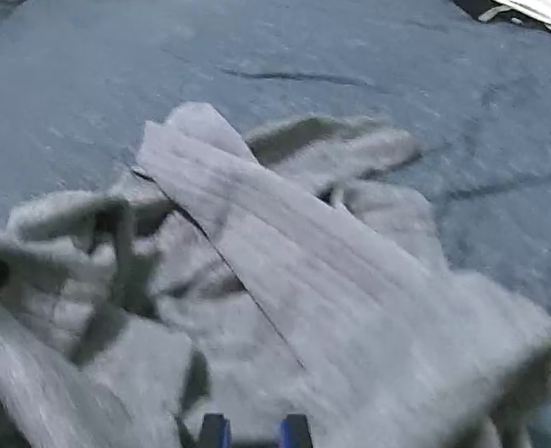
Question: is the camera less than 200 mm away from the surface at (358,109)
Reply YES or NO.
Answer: NO

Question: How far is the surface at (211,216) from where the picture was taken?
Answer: around 380 mm

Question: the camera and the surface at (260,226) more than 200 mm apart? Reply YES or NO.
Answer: YES

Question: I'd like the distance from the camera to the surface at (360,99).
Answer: around 508 mm

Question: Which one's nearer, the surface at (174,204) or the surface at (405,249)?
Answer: the surface at (405,249)

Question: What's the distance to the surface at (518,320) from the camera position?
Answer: around 205 mm

